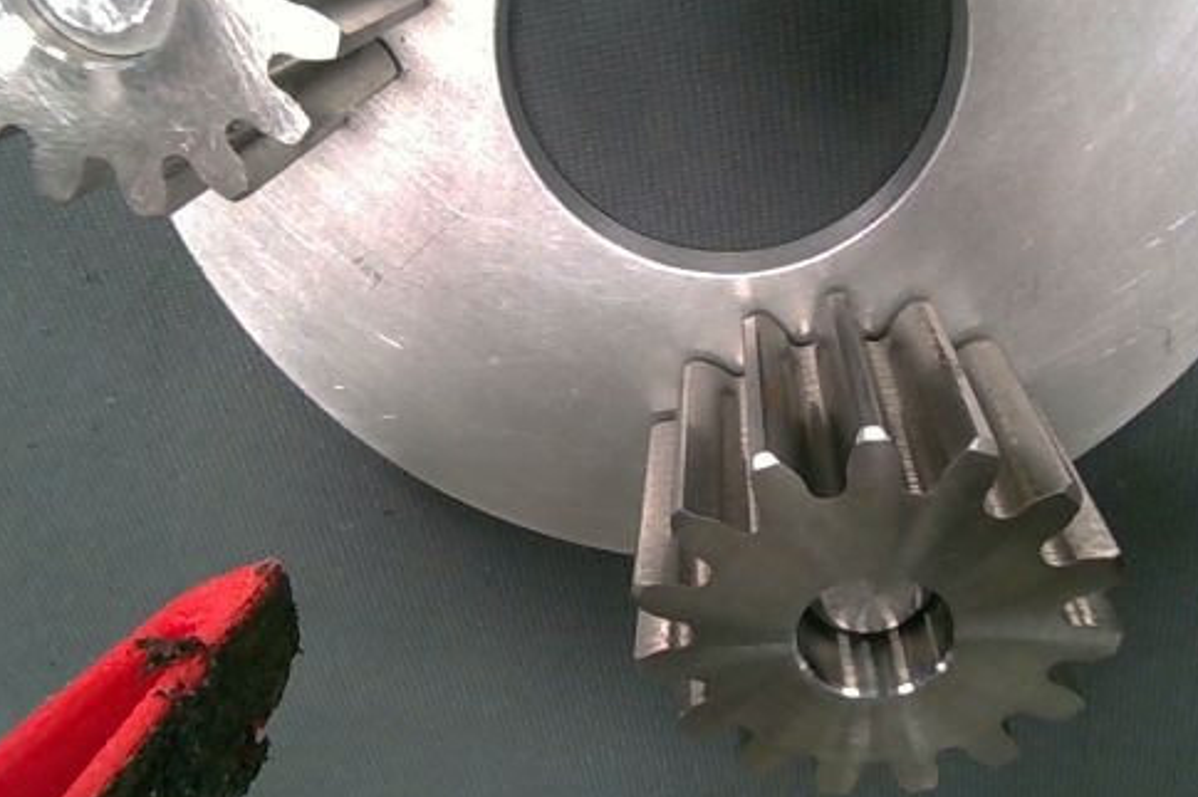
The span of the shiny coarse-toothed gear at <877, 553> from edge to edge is 0.047 metres.
